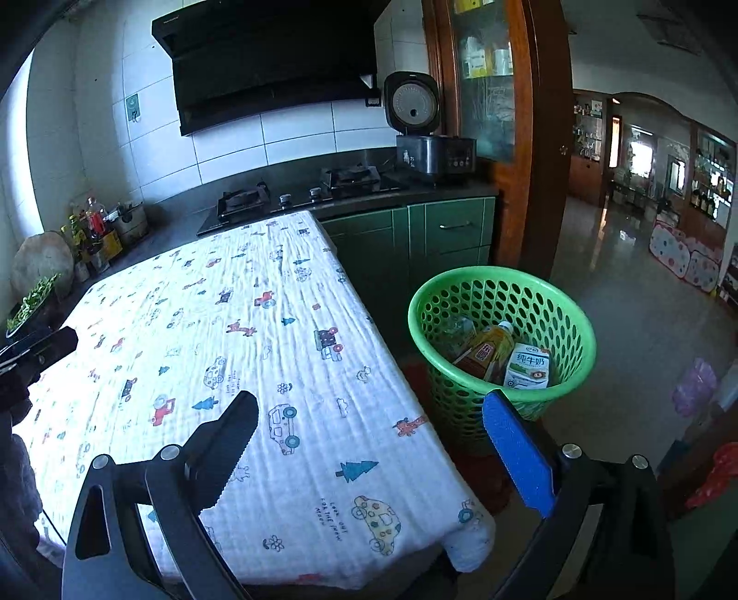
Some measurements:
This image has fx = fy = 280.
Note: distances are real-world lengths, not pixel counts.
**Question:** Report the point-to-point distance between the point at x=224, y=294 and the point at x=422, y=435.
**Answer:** 37.3cm

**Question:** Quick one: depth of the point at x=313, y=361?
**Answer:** 29.4cm

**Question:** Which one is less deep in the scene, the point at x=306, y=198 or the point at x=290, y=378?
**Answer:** the point at x=290, y=378

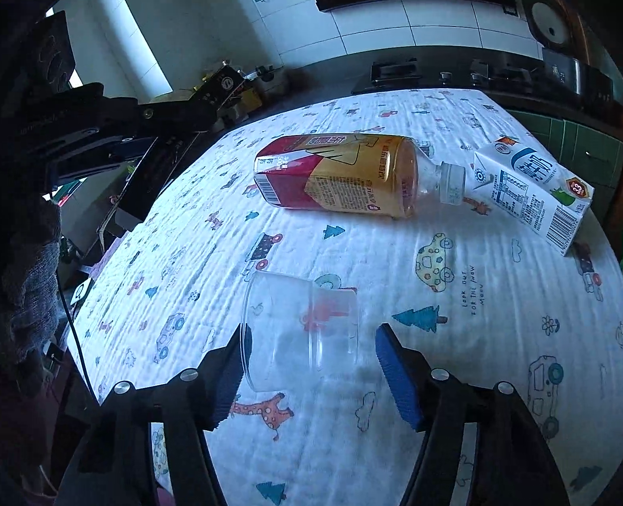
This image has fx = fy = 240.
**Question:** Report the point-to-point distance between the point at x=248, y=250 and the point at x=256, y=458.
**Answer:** 17.7cm

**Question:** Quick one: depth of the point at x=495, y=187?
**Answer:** 15.5cm

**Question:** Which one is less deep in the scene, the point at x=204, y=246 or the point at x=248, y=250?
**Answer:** the point at x=248, y=250

